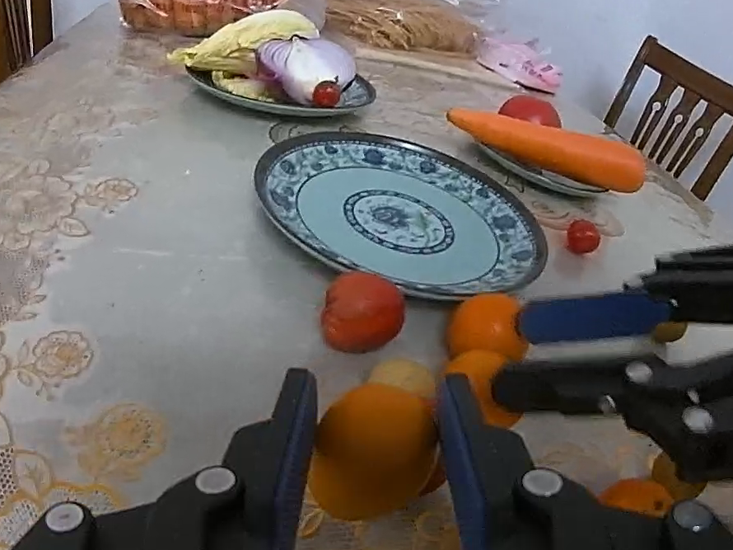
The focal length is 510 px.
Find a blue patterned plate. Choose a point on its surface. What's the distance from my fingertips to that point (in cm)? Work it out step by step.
Where the fingertips would meet: pixel (370, 387), depth ≈ 13.1 cm
Blue patterned plate: pixel (399, 211), depth ≈ 30.6 cm
Ahead = object depth − fingertip depth = 30.6 − 13.1 = 17.5 cm
Right of the fingertips ≈ 1.8 cm
Down from the fingertips ≈ -6.2 cm
Straight-line distance = √(ahead² + right² + down²) = √(17.5² + 1.8² + (-6.2)²) = 18.7 cm
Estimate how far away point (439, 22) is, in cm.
71.9
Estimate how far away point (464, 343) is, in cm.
20.6
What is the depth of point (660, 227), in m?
0.44
